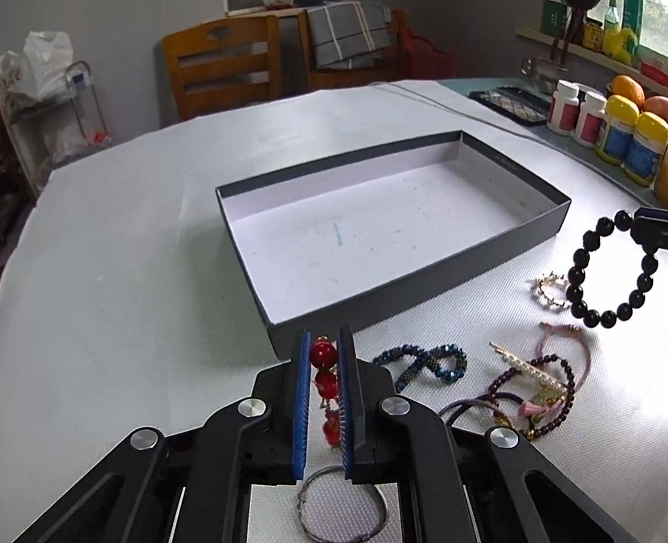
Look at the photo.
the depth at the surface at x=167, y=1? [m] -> Estimated at 0.848 m.
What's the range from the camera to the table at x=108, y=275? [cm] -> 28.1 cm, roughly.
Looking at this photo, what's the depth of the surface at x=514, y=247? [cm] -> Roughly 26.8 cm.
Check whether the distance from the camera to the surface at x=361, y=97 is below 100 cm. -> Yes.
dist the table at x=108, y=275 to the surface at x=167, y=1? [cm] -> Straight line: 115.7 cm.
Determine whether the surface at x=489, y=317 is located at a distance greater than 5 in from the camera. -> Yes.
